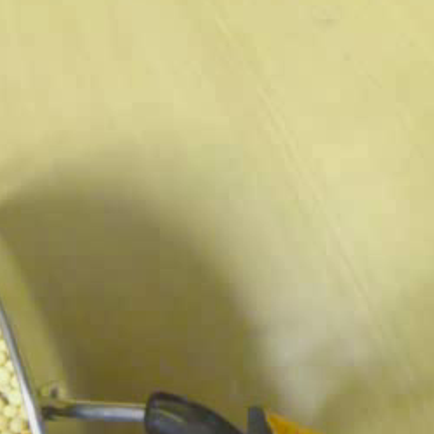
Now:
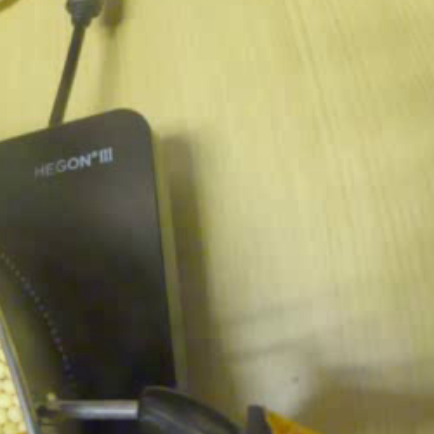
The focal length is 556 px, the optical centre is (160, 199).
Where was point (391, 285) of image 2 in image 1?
[22, 69]
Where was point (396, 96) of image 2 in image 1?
out of view
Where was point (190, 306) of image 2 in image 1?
out of view
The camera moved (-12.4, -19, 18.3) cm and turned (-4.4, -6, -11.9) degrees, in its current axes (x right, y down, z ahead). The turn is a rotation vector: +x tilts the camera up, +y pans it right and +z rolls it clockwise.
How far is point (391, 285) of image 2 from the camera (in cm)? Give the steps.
Match in image 1: (22, 69)
Lens distortion: too large to triangulate
Depth by eye ≈ 20.3 cm
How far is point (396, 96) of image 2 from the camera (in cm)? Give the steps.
Match in image 1: out of view, so can't triangulate
Depth by eye ≈ 22.8 cm
